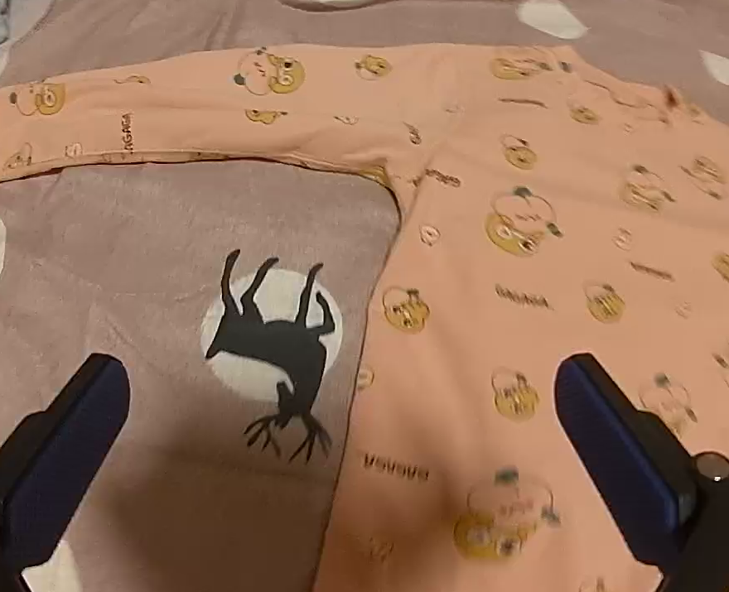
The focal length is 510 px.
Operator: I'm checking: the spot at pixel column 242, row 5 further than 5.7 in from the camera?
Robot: yes
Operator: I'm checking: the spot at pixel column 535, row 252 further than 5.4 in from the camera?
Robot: yes
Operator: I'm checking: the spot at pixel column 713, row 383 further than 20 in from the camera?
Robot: no
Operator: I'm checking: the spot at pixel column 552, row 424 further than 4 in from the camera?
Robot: yes
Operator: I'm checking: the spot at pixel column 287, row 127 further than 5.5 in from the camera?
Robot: yes
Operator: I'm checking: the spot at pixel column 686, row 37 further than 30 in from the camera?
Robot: no
